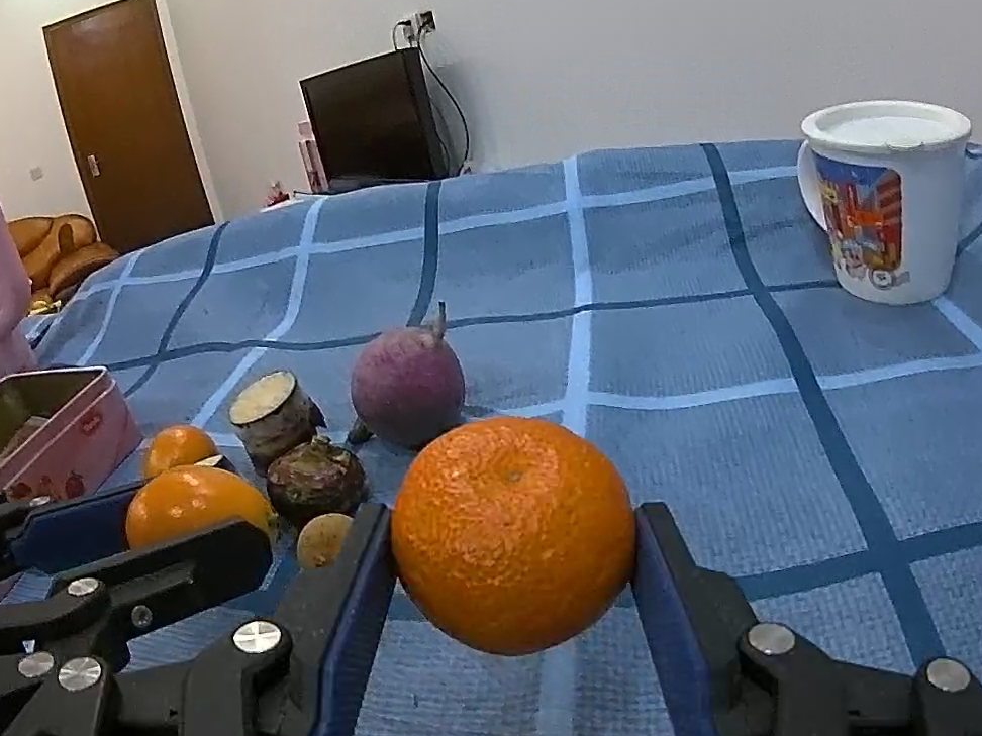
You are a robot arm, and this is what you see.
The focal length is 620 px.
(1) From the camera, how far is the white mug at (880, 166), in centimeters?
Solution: 25.3 centimeters
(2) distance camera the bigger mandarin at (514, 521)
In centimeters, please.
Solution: 10.1 centimeters
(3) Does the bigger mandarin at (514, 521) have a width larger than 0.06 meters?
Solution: no
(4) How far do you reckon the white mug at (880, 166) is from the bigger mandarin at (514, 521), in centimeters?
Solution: 26.4 centimeters
